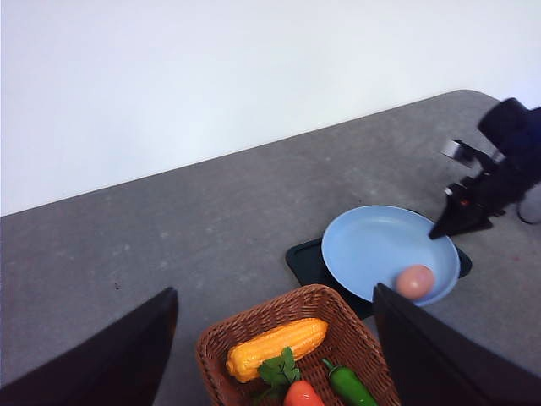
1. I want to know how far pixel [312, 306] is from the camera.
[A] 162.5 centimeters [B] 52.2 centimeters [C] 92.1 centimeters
B
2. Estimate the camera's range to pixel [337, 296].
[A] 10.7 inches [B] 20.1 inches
B
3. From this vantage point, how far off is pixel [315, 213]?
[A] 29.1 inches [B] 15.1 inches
A
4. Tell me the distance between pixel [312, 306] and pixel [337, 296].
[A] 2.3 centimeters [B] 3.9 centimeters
B
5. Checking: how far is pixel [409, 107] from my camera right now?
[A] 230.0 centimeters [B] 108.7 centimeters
B
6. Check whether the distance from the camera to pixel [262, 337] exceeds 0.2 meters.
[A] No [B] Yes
B
